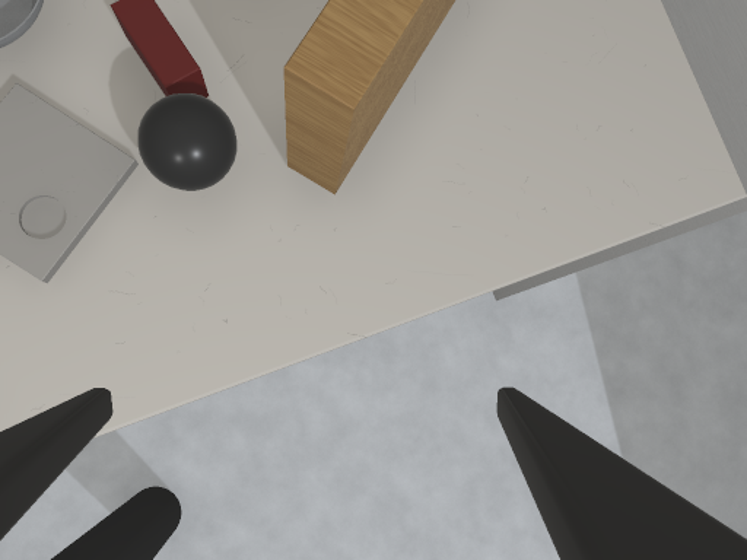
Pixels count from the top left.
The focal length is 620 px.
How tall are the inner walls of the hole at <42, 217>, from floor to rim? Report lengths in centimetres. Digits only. 0.4
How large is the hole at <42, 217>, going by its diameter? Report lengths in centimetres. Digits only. 2.7
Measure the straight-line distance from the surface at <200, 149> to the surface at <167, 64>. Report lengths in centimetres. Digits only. 6.2
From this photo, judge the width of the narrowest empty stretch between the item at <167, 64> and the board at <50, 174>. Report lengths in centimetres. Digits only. 4.1
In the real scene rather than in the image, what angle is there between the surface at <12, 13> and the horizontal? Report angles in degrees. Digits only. 0
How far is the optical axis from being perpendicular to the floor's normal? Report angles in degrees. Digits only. 79
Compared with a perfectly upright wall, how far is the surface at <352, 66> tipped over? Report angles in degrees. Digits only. 90
